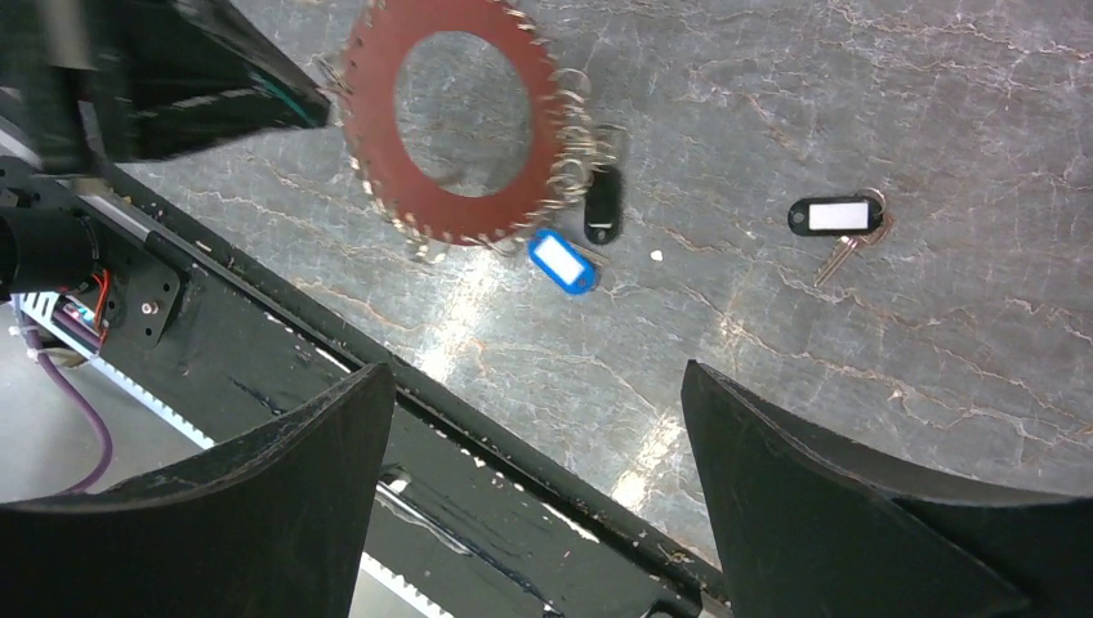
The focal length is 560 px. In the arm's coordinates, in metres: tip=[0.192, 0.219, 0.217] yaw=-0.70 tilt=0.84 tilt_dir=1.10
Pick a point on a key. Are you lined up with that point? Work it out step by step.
Key: pixel (837, 216)
Going straight down, the gripper lands at: (621, 314)
Offset right in the image: about 0.121 m
Offset up in the image: about 0.057 m
Image right, in the arm's axes = (cos(yaw), sin(yaw)) = (cos(-0.70), sin(-0.70)) = (0.765, -0.644)
Image up, in the arm's axes = (-sin(yaw), cos(yaw)) = (0.644, 0.765)
Move = offset right * image right + offset up * image up = 0.121 * (0.765, -0.644) + 0.057 * (0.644, 0.765) = (0.129, -0.034) m
Target = tip + move = (0.192, 0.219) + (0.129, -0.034) = (0.321, 0.185) m
Distance to move = sqrt(0.129^2 + (-0.034)^2) = 0.133 m
Lined up (within 0.02 m)? 0.133 >= 0.02, so no
